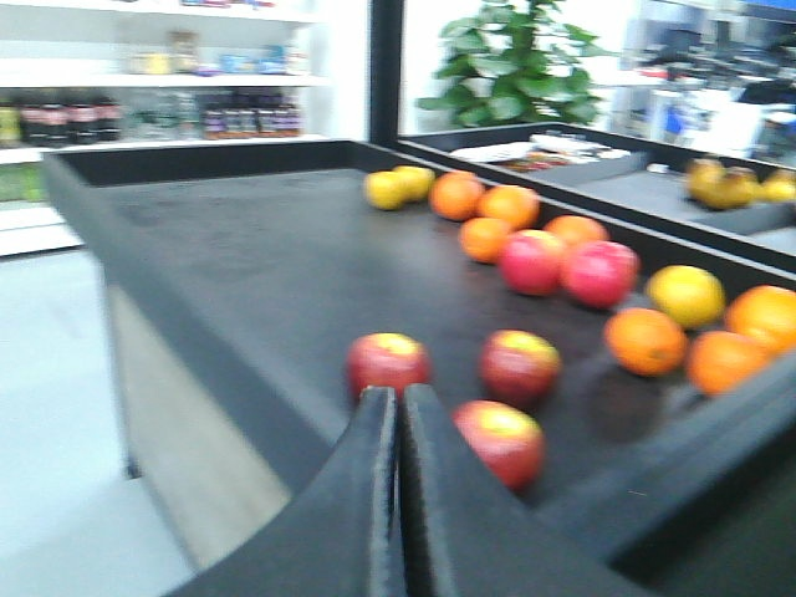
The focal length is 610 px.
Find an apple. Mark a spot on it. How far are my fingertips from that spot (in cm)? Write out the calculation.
Where the fingertips would meet: pixel (395, 433), depth ≈ 12.0 cm
Apple: pixel (501, 434), depth ≈ 45.7 cm
Forward = object depth - fingertip depth = 45.7 - 12.0 = 33.7 cm
Right of the fingertips ≈ 7.9 cm
Down from the fingertips ≈ 8.5 cm
Straight-line distance = sqrt(forward^2 + right^2 + down^2) = sqrt(33.7^2 + 7.9^2 + 8.5^2) = 35.6 cm
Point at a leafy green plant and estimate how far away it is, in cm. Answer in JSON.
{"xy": [513, 69], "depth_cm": 281.6}
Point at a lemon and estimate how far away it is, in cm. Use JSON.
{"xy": [684, 291], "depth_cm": 78.7}
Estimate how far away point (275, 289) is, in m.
0.854
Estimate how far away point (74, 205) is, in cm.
99.1
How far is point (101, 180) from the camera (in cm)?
124.8
